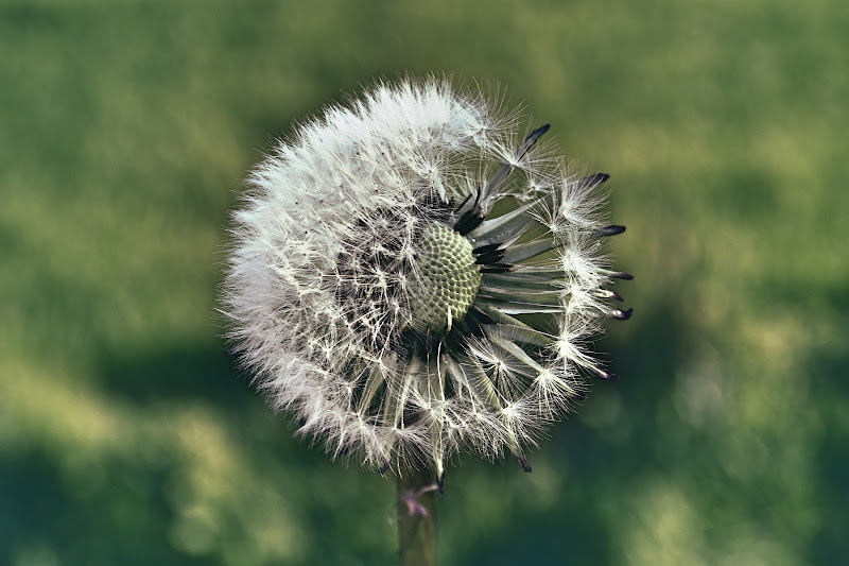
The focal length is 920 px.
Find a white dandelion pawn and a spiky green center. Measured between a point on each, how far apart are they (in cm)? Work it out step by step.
White dandelion pawn: at (420, 279), depth ≈ 9.5 cm
Spiky green center: at (444, 279), depth ≈ 9.5 cm
Difference across the image ≈ 0.2 cm
Depth difference = 9.5 − 9.5 = 0.0 cm
Total distance = √(difference across the image² + depth difference²) = √(0.2² + 0.0²) = 0.2 cm
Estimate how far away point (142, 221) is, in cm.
11.9
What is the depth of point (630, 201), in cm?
11.7
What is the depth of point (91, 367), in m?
0.119
